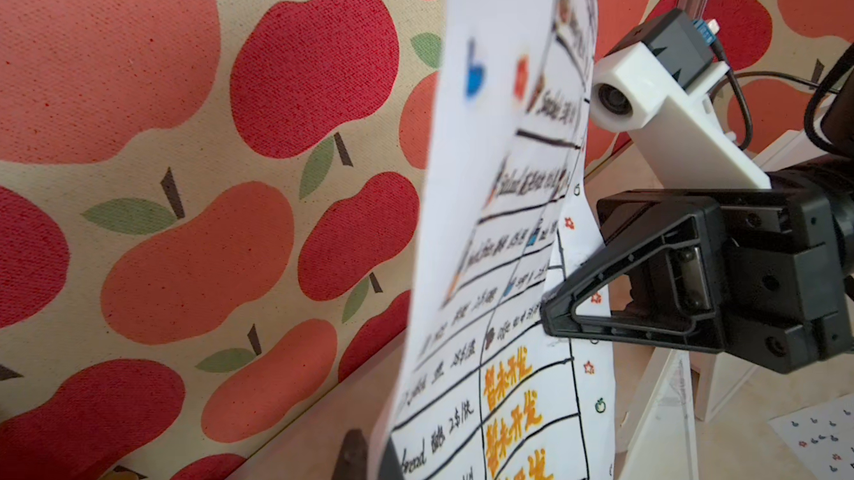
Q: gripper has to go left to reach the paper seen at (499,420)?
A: no
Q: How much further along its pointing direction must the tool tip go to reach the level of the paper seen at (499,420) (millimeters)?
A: 55
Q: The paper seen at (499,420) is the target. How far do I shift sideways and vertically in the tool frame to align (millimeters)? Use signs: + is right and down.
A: [53, 61]
